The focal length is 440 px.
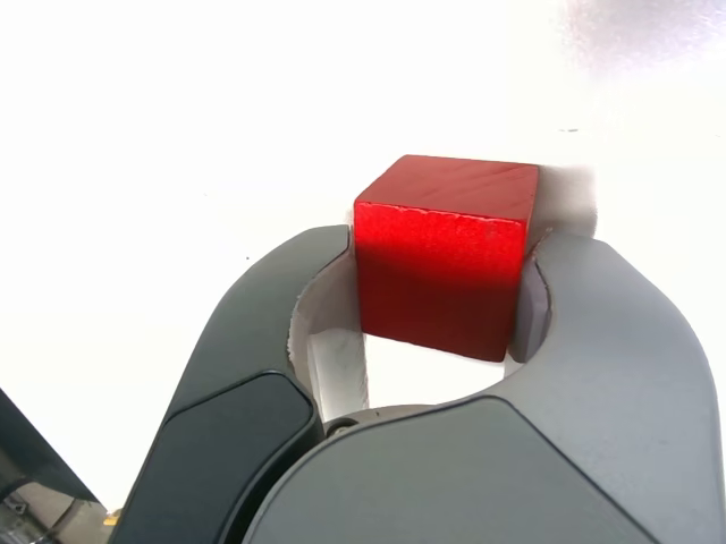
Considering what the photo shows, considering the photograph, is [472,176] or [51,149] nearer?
[472,176]

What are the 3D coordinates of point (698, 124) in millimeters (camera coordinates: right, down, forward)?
(81, -36, 105)

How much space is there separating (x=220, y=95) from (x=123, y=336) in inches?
6.48

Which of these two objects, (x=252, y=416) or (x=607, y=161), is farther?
(x=607, y=161)

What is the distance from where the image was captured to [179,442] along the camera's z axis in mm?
65

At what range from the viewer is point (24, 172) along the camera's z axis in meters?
0.208

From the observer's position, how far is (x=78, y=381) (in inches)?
11.82

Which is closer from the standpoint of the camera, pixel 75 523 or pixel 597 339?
pixel 597 339

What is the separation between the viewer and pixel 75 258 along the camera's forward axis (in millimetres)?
229

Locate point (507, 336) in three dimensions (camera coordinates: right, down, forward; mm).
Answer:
(35, 15, 105)

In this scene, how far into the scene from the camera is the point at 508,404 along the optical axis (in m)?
0.061

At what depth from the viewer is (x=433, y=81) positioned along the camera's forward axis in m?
0.122

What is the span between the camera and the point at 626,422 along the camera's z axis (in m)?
0.057

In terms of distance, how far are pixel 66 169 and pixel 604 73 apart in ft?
0.690

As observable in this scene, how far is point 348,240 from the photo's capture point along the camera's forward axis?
0.353 ft

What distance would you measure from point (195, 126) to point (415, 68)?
0.083 meters

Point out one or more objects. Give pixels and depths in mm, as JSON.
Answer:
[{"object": "red cube", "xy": [442, 255], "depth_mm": 102}]

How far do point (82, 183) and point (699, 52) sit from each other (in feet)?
0.734
